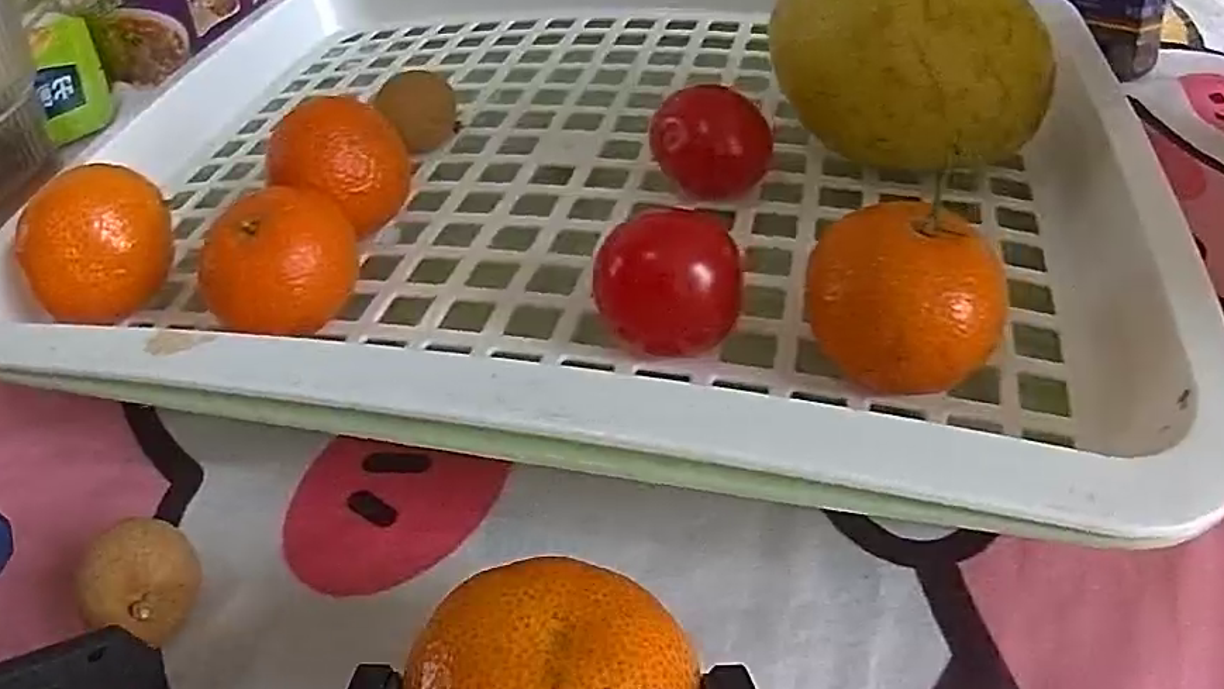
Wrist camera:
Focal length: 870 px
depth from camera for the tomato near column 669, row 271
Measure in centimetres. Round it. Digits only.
16
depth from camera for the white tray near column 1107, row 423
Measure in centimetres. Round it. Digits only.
14
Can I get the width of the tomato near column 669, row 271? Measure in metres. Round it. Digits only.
0.03
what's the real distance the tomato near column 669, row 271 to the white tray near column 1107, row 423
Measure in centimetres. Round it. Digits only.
9
